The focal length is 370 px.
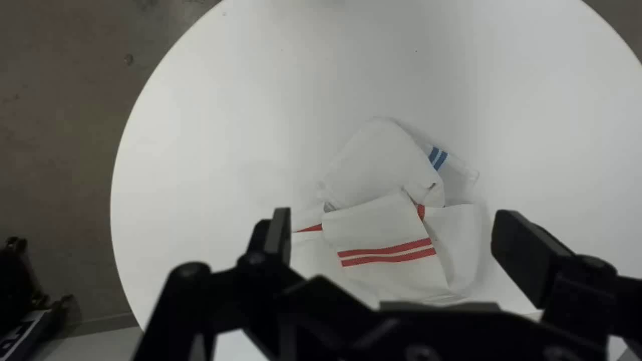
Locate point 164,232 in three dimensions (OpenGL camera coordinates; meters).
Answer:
(-0.288, -0.092, -0.669)

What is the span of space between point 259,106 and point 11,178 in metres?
1.668

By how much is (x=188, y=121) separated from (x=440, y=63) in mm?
409

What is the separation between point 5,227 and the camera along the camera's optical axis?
1.714 meters

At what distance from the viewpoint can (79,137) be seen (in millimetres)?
1562

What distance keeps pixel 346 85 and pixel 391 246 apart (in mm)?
254

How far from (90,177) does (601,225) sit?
5.857 ft

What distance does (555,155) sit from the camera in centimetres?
57.4

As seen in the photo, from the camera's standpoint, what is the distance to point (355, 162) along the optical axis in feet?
1.935

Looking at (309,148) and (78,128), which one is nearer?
(309,148)

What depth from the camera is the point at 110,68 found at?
1.482 m

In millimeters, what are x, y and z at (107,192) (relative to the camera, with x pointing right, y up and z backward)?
(-948, -45, -1622)

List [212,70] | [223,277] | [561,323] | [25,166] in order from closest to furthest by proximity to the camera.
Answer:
[561,323], [223,277], [212,70], [25,166]

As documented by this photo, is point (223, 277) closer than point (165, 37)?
Yes

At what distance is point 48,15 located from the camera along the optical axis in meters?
1.445

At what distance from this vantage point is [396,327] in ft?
0.263

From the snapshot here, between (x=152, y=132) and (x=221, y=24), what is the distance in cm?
21.1

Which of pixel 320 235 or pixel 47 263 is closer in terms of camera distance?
pixel 320 235

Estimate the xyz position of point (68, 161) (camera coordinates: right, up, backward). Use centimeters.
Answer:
(-110.2, 9.1, -159.5)

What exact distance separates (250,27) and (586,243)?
64.3 centimetres

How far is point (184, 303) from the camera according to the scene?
0.312 feet

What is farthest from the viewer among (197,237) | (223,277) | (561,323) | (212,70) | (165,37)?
(165,37)

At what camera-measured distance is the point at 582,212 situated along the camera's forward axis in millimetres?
596
